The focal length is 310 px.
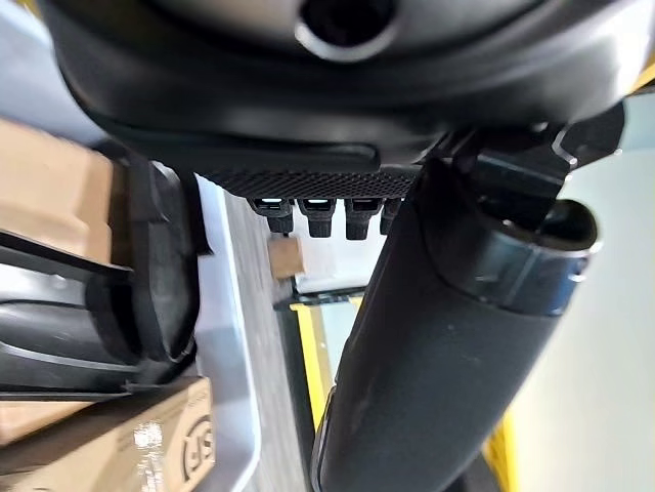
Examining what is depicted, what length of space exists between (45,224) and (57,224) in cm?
1.3

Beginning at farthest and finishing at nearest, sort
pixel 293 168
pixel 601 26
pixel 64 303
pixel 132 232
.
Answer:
pixel 132 232, pixel 64 303, pixel 293 168, pixel 601 26

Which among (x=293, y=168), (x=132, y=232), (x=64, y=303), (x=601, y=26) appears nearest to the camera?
(x=601, y=26)

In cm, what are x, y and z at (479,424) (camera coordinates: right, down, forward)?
(3.3, 4.0, 7.5)

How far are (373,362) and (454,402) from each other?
21 millimetres

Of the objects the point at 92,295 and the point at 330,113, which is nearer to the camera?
the point at 330,113

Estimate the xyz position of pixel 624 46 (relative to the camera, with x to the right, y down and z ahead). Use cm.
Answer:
(3.4, -2.5, 3.6)

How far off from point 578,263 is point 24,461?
424 millimetres

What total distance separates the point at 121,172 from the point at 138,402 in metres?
0.289

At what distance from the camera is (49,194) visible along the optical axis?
0.313 m

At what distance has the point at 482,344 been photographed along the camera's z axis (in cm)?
6.4

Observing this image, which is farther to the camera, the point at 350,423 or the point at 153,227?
the point at 153,227

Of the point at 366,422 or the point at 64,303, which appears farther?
the point at 64,303

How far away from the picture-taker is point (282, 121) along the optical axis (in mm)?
52

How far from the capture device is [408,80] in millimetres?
45

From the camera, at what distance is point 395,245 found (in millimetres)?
70

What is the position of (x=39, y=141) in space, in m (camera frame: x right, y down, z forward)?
(-0.306, -0.117, 0.309)

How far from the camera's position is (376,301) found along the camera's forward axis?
0.075m

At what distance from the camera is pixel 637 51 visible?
0.037m

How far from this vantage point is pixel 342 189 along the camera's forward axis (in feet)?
0.324

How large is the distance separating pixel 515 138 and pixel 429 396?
58 millimetres

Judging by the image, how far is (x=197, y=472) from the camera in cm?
44.7

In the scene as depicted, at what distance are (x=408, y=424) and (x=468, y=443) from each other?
1.6 centimetres
